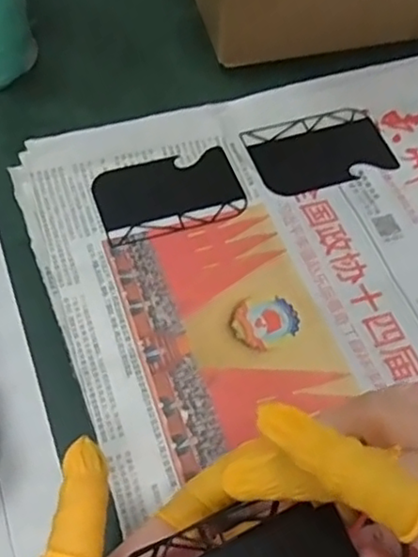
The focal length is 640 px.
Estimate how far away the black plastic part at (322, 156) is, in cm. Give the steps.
Edge pixels: (257, 172), (383, 139)
Physical size ≈ 8.0 cm
Size in pixels = √((383 − 257)² + (172 − 139)²) = 130 px
Distance = focal length × physical size / size in pixels = 640 × 8.0 / 130 = 39.4 cm
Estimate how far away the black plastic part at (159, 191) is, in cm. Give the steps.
Edge pixels: (99, 214), (237, 177)
Physical size ≈ 8.3 cm
Size in pixels = √((237 − 99)² + (214 − 177)²) = 143 px
Distance = focal length × physical size / size in pixels = 640 × 8.3 / 143 = 37.1 cm
